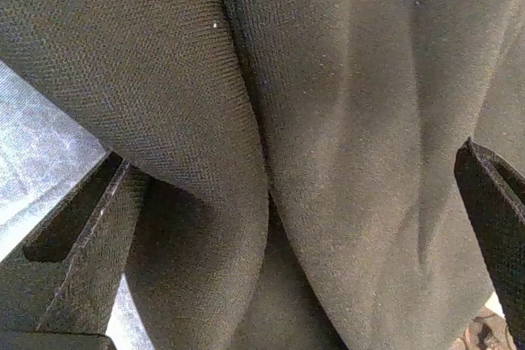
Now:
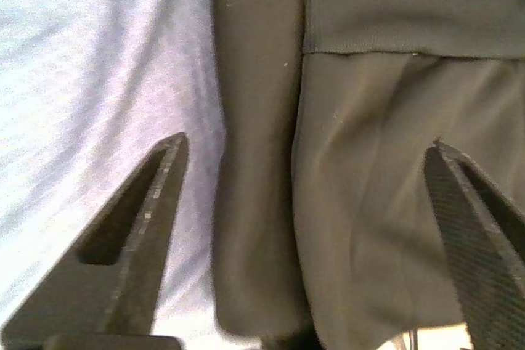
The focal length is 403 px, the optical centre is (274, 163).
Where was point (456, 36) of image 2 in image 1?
out of view
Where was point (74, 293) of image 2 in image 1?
on the gripper
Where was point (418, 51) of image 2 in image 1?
out of view
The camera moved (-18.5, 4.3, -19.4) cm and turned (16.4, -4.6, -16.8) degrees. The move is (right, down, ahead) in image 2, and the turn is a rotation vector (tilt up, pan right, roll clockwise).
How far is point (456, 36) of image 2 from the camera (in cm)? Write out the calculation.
Same point in image 1: out of view, so can't triangulate
Estimated depth ≈ 24.0 cm
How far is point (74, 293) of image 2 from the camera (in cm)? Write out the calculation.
Same point in image 1: it moves with the camera, so can't triangulate
Estimated depth ≈ 7.1 cm
